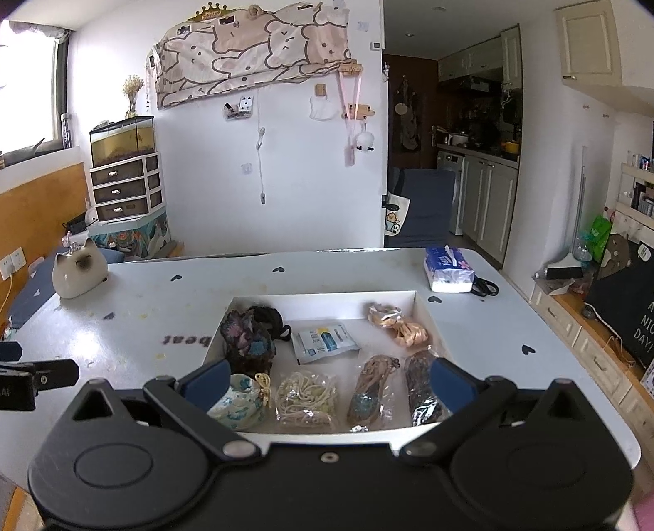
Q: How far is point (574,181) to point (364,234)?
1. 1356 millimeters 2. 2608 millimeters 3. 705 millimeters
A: 1
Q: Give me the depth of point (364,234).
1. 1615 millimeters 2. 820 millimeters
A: 1
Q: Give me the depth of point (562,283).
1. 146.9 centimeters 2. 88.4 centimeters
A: 1
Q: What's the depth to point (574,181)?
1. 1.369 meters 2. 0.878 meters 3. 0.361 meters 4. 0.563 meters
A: 1
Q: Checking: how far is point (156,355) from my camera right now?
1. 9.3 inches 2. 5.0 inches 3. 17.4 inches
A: 3
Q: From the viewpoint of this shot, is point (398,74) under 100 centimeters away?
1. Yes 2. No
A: 2
